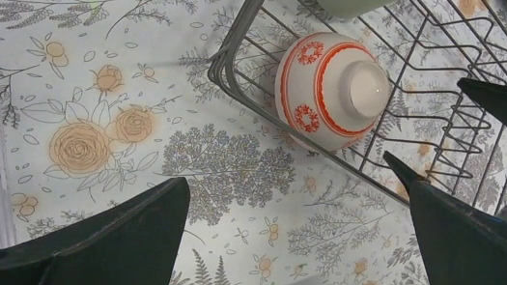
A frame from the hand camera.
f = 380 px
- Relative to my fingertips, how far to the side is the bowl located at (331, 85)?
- My estimate is 2.5 centimetres to the right.
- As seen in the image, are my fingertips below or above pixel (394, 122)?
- The fingertips appear below pixel (394, 122) in the image.
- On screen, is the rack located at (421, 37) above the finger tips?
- Yes.
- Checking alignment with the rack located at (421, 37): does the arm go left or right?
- The answer is right.
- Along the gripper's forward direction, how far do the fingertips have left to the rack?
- 32.2 centimetres more.
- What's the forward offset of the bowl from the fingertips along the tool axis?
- About 15.3 centimetres along the axis.
